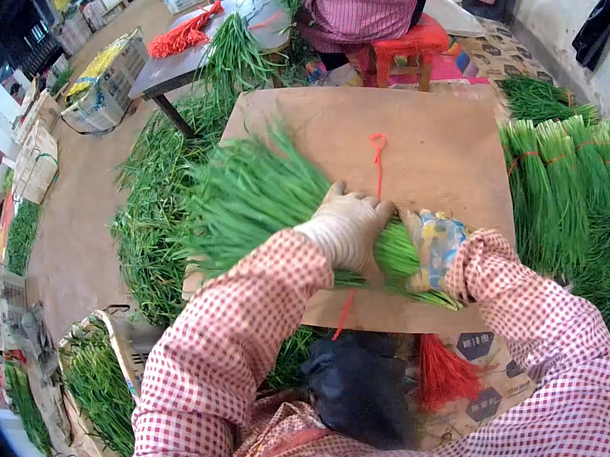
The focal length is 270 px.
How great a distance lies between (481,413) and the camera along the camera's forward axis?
0.566 m

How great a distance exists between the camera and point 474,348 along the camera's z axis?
2.085 ft

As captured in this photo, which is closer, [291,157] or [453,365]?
[291,157]

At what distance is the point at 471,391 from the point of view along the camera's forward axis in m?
0.586

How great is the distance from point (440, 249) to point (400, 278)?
0.073 meters

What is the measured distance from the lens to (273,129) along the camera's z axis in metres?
0.520

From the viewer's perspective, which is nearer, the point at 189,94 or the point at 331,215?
the point at 331,215

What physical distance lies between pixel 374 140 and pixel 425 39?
20.90 inches

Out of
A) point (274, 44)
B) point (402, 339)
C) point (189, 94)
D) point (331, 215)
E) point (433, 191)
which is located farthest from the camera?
point (189, 94)

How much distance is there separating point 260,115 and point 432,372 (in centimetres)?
81.0

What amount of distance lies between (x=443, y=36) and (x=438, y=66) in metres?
0.391

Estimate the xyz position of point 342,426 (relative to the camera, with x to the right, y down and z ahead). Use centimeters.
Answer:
(4.2, 30.2, 32.2)

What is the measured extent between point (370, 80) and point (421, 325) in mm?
983

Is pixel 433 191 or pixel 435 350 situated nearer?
pixel 433 191

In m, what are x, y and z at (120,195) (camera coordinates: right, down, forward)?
(-1.003, -0.164, 1.168)

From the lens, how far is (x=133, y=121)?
132.3 centimetres

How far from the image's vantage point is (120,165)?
1239 mm

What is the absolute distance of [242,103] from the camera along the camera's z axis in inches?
22.23

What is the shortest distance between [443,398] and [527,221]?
1.926 ft

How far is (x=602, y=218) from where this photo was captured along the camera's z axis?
0.504 m

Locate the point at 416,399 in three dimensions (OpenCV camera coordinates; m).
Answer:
(0.313, 0.526, 0.636)

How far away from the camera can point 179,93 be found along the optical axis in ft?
3.963

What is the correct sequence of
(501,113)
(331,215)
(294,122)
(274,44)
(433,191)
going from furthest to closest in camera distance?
(501,113) → (274,44) → (294,122) → (433,191) → (331,215)
